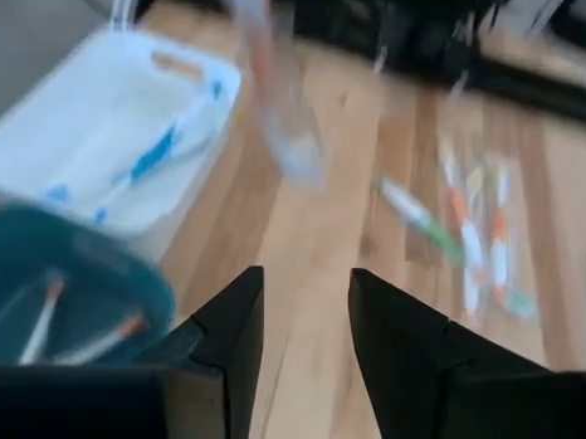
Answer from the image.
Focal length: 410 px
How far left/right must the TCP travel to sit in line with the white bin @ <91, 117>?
left 0.181 m
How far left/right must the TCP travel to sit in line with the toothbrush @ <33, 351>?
left 0.169 m
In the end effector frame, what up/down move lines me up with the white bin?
up 0.006 m
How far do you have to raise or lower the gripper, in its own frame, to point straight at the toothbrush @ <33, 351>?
down 0.126 m
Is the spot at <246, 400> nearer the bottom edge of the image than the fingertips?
yes
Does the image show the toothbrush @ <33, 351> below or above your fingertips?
below
